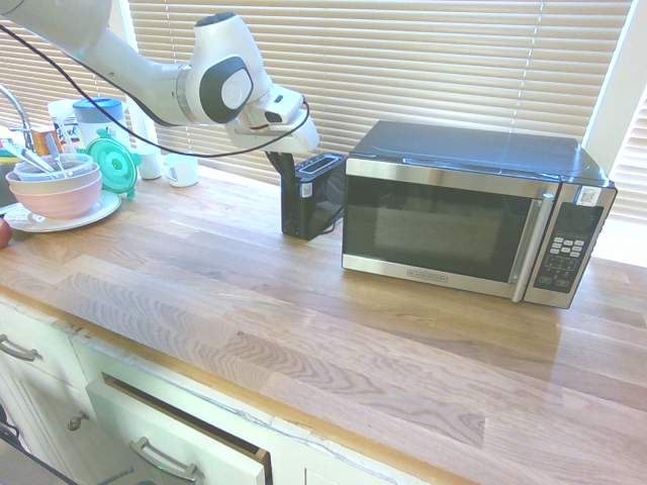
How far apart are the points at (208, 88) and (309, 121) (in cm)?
19.7
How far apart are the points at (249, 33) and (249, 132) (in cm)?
19.0
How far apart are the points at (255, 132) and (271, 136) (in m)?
0.039
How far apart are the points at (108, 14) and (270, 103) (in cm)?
28.2
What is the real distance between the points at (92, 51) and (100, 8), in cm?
9.3
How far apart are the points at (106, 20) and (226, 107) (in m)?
0.185
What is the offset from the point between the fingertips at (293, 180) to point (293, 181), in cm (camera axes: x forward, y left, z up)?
-1.6, -0.1, -0.5
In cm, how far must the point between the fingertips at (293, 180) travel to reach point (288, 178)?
2.0
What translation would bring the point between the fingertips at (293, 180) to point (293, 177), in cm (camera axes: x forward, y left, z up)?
-2.1, -0.2, 0.3
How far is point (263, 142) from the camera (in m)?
0.776
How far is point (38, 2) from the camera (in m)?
0.382
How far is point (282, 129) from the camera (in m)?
0.725
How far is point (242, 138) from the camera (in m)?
0.796
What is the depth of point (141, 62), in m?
0.598
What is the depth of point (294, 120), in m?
0.691
